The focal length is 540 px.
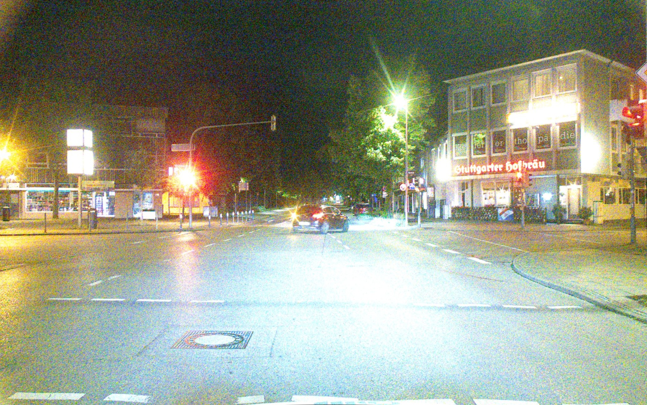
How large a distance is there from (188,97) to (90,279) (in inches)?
2057

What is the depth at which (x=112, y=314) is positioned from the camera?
7.34 meters

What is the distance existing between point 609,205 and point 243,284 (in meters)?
34.2

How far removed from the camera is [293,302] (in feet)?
27.2

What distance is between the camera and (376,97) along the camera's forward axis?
42328mm

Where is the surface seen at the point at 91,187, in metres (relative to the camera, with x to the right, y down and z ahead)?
(-21.92, -1.02, 50.35)

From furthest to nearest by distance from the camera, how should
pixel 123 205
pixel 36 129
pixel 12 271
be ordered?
pixel 123 205 → pixel 36 129 → pixel 12 271

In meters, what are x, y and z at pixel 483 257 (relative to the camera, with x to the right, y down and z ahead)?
(4.47, 1.60, 15.76)

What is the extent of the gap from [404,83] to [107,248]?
93.0ft

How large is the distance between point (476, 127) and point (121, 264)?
30895 millimetres

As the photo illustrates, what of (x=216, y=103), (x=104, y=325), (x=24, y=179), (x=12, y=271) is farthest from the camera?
(x=216, y=103)

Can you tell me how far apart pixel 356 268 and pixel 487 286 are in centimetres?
332

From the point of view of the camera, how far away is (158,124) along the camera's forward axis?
52578 mm

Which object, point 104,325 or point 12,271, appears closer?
point 104,325

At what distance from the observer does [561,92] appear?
113 ft

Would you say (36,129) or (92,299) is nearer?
(92,299)

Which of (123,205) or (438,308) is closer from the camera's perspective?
(438,308)

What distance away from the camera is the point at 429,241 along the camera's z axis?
23130 mm

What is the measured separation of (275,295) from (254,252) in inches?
310

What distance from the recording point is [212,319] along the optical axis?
7.02 m

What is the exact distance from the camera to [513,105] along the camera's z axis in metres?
37.0

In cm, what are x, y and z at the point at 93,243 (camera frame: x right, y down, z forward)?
(-933, 166, 2160)

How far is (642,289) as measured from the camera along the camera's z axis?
9.18 meters
